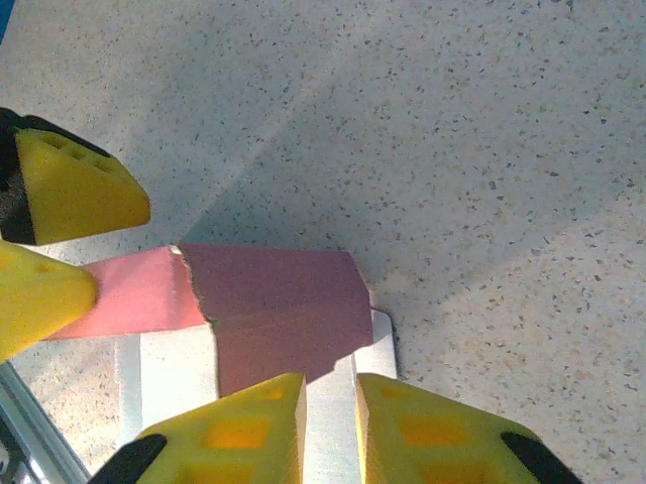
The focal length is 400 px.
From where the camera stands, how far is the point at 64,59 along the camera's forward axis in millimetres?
418

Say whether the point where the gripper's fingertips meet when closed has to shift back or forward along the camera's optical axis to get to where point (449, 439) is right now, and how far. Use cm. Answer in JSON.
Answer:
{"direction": "back", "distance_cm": 2.3}

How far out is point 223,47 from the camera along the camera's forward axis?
0.307 metres

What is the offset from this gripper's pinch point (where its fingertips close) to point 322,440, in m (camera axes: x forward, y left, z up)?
(0.142, 0.003, -0.082)

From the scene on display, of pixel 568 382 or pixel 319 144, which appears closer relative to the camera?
pixel 568 382

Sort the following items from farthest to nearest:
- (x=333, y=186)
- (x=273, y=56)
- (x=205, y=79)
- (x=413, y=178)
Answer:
(x=205, y=79)
(x=273, y=56)
(x=333, y=186)
(x=413, y=178)

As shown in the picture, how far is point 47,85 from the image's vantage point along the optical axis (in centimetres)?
42.9

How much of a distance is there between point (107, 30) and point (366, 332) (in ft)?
1.277

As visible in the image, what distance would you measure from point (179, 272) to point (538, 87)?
0.193 meters

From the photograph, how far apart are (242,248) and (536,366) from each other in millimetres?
149

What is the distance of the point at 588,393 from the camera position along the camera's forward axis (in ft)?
0.580

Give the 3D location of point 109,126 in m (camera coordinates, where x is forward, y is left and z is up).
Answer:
(0.368, 0.202, 0.112)

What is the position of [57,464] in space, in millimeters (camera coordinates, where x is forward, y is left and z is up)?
(356, 243, -199)

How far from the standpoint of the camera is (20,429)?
1.275 feet

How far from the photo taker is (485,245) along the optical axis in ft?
0.668

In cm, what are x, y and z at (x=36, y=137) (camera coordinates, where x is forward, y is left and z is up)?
(17.7, 13.1, 4.9)

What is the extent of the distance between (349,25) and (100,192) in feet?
0.601

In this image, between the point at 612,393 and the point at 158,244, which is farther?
the point at 158,244

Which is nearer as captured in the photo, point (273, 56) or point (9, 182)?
point (9, 182)

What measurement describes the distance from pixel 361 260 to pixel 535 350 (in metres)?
0.101

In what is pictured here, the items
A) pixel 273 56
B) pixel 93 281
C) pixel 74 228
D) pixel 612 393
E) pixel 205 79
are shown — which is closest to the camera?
pixel 93 281

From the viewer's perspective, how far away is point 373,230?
0.765 feet

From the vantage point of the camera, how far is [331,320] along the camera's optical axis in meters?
0.184

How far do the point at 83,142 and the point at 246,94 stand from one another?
12.9 cm

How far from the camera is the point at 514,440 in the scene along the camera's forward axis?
0.061m

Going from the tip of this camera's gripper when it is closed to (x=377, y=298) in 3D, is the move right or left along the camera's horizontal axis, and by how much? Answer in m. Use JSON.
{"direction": "right", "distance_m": 0.029}

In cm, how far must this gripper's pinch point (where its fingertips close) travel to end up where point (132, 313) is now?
7.5
